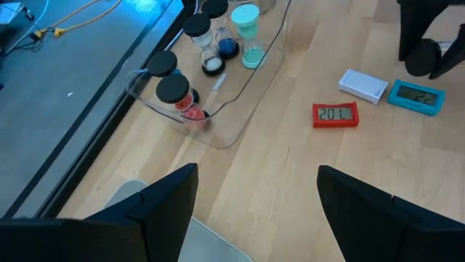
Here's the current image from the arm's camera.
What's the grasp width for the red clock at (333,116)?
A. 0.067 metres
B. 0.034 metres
B.
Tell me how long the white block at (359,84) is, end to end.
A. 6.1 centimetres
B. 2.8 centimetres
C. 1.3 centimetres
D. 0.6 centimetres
A.
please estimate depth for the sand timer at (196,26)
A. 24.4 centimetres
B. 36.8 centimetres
B.
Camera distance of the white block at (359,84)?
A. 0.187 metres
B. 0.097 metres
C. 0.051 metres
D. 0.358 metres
D.
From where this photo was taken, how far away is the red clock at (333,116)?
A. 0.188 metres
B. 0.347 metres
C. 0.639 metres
B.
